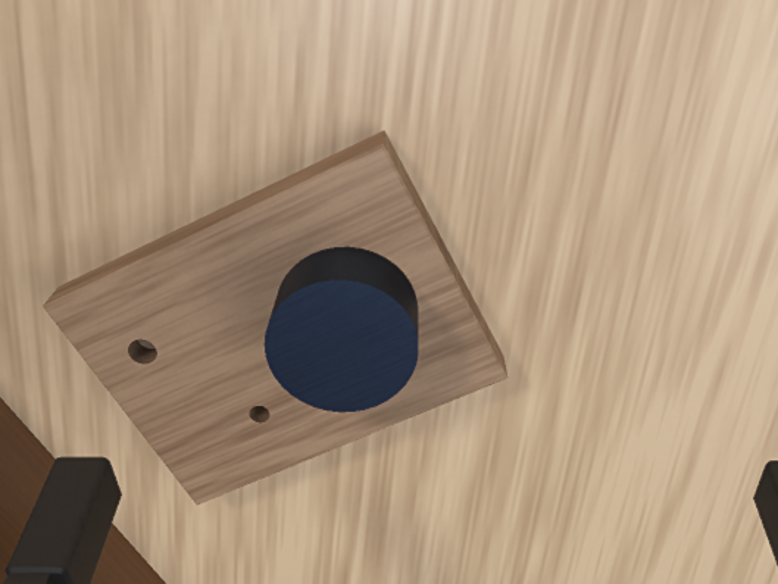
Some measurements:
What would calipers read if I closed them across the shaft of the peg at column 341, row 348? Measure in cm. 3.0
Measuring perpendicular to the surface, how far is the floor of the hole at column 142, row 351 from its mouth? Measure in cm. 0.6
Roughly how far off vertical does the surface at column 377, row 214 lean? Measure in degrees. 90
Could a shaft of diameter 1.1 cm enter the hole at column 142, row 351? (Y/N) N
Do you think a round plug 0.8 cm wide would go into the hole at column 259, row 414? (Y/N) N
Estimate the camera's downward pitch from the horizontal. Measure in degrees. 62
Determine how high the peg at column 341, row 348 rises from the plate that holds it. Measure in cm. 1.5
